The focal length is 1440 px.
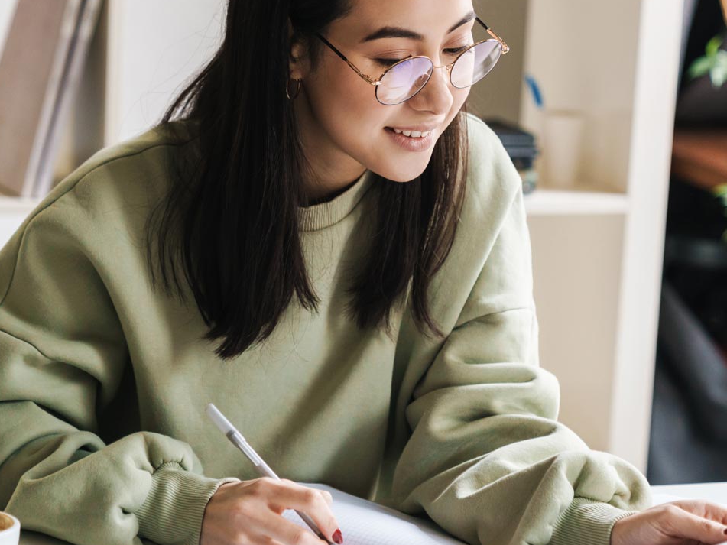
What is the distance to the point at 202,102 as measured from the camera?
1.44 metres

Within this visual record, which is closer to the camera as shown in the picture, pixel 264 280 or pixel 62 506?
pixel 62 506

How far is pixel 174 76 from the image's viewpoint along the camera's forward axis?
198cm

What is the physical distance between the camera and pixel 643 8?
238 centimetres

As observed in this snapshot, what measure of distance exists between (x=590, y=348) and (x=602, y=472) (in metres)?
1.31

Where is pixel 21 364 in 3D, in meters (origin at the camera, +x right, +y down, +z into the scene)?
(-0.30, 0.08, 1.28)

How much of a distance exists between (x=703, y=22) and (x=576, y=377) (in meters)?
1.09

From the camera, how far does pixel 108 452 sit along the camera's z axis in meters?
1.21

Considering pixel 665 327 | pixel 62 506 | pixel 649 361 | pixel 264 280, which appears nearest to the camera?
pixel 62 506

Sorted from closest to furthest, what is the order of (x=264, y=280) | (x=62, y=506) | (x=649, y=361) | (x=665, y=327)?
(x=62, y=506) < (x=264, y=280) < (x=649, y=361) < (x=665, y=327)

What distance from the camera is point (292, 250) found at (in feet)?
4.60

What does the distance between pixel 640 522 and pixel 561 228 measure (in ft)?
4.80

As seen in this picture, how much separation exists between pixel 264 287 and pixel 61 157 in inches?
43.1

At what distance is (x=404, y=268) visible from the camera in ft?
4.74

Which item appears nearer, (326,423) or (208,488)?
(208,488)

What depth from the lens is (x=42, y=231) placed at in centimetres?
134

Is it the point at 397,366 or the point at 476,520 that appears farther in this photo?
the point at 397,366

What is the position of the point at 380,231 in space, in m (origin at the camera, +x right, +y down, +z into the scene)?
(0.02, -0.04, 1.46)

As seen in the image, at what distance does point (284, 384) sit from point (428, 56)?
37cm

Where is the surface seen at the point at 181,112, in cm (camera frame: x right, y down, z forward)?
(-19, -16, 149)

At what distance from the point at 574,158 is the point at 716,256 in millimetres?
723

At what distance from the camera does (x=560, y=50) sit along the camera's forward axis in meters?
2.63

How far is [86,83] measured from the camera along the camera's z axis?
2.34 meters
